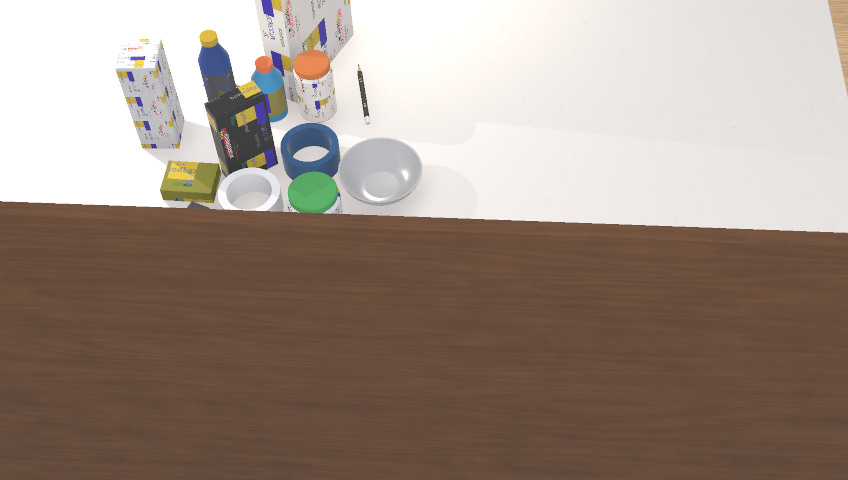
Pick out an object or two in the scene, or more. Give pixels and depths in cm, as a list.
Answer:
- bowl (380, 171): 195.6 cm

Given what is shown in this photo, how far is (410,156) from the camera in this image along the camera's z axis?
193.8 centimetres

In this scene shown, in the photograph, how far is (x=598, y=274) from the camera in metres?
1.345

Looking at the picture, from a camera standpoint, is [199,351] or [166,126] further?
[166,126]

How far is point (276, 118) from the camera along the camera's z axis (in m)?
2.029

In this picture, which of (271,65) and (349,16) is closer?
(271,65)

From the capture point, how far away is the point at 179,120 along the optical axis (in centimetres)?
200.5

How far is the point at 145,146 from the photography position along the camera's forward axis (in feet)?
6.560

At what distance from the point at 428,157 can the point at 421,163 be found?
0.227 ft

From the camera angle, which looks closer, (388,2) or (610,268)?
(610,268)

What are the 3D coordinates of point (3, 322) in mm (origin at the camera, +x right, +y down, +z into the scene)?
(-567, 111, 1529)

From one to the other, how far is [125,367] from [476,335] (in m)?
0.513

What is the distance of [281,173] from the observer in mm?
1964

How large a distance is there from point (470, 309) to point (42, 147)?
0.975 metres

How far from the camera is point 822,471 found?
1733mm

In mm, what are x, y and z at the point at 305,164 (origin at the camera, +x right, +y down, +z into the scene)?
(-200, -127, 1912)

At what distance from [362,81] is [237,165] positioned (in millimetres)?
306

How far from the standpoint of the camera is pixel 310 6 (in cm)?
196.0
